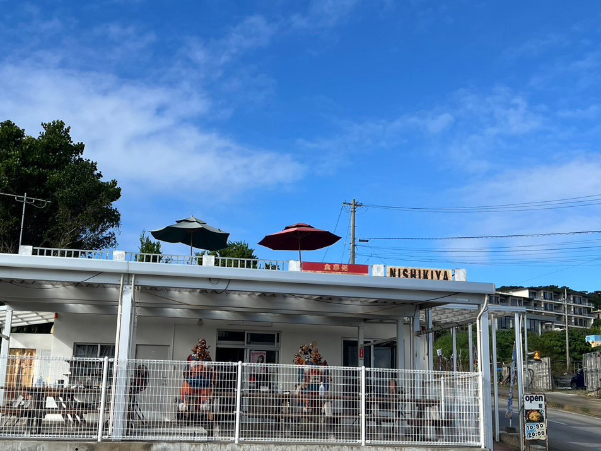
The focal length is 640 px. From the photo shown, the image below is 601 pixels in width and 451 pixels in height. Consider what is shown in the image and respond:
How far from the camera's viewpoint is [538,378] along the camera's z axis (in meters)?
44.0

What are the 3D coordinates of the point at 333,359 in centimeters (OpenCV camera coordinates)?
(83, 335, 1589)

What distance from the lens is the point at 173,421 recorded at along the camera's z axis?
9.69m

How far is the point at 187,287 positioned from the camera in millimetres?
11770

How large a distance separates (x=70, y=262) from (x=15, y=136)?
64.7 ft

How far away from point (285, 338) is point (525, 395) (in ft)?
18.8

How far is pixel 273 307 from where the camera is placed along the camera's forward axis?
45.0ft

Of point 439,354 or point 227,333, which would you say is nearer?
point 227,333

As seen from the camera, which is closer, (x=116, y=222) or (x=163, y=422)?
(x=163, y=422)

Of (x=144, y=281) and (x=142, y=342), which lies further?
(x=142, y=342)

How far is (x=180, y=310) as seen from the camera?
14.5 m

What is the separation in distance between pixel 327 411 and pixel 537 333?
77154mm

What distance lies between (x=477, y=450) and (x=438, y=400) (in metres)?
0.99

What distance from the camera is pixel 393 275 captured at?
1269 cm

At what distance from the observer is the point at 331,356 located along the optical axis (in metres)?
15.9

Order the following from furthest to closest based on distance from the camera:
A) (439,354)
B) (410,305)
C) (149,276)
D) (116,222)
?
(116,222), (439,354), (410,305), (149,276)

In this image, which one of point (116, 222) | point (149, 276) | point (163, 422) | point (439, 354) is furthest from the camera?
point (116, 222)

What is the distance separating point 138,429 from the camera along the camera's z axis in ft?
31.9

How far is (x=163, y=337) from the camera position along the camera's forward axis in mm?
15080

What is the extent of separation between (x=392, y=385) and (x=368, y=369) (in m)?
0.56

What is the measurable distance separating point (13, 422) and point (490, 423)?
7779mm

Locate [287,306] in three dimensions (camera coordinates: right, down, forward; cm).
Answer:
(-27, 175, 1361)

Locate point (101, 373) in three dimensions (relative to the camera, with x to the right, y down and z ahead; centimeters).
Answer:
(-312, 233, 981)
